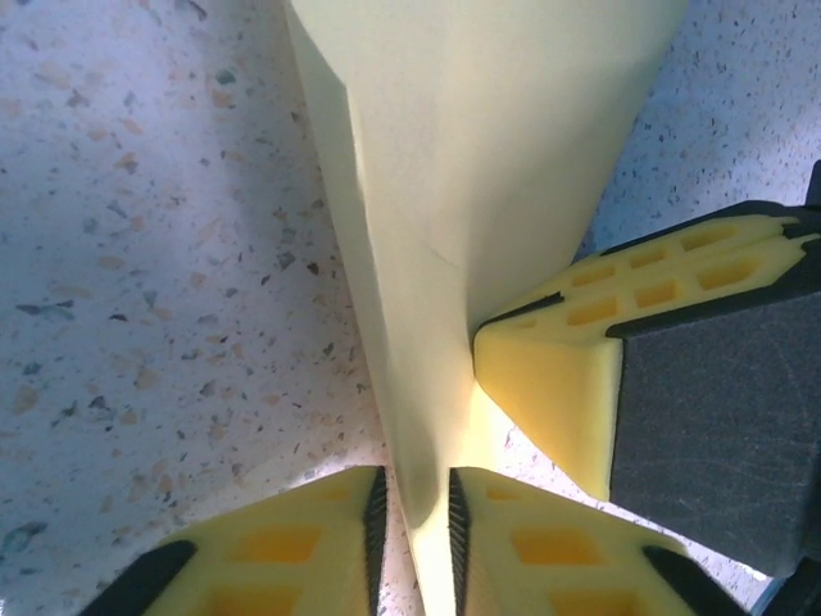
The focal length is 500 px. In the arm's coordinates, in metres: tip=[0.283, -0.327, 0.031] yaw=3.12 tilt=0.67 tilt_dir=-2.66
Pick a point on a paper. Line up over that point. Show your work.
Paper: pixel (471, 122)
Spot straight below the gripper: (367, 452)
Gap right in the image ≈ 0.024 m
Gap up in the image ≈ 0.071 m
Image right, in the arm's axes = (cos(yaw), sin(yaw)) = (cos(3.12), sin(3.12)) = (-1.000, 0.022)
Image up, in the arm's axes = (-sin(yaw), cos(yaw)) = (-0.022, -1.000)
Move = gap right * image right + gap up * image up = 0.024 * (-1.000, 0.022) + 0.071 * (-0.022, -1.000) = (-0.026, -0.070) m
Goal = tip + move = (0.283, -0.327) + (-0.026, -0.070) = (0.257, -0.397) m
Length of the move = sqrt((-0.026)^2 + (-0.070)^2) = 0.075 m
Already lined up (within 0.02 m)? 0.075 >= 0.02, so no
